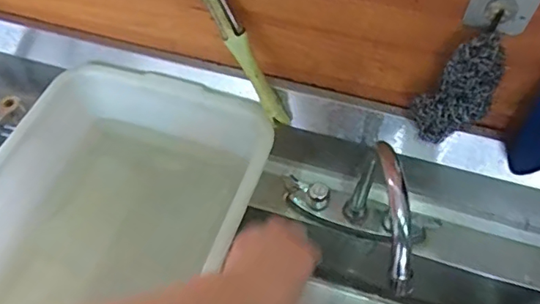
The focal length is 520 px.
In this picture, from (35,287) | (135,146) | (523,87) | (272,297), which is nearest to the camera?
(272,297)

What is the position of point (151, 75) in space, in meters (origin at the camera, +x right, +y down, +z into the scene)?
(-0.155, -0.100, 0.672)

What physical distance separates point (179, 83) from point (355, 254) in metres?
0.37

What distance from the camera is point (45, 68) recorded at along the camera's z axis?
76.3cm

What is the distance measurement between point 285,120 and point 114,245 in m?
0.27

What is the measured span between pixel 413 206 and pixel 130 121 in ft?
1.28

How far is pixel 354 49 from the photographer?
611 millimetres

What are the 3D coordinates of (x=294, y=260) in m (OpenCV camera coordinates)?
(0.023, 0.102, 0.484)

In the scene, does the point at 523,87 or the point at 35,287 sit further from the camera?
the point at 35,287

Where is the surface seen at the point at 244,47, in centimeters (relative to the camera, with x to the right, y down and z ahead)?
(-2.9, -11.6, 57.5)

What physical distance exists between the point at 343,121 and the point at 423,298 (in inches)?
11.88

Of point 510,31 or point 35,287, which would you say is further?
point 35,287

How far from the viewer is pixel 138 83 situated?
2.193ft

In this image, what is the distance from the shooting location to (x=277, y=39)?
0.61 meters

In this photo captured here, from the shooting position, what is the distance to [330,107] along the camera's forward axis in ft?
2.10

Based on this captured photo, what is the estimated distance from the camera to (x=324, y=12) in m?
0.58

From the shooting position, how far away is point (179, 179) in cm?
70.4

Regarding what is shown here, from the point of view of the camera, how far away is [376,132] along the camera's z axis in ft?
2.07

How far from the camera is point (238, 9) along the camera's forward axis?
0.57 metres

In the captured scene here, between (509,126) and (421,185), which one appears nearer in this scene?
(509,126)

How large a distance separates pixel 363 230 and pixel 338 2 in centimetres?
28.2

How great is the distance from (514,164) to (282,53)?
288mm

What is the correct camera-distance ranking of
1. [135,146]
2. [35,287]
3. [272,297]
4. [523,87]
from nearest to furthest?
[272,297]
[523,87]
[35,287]
[135,146]
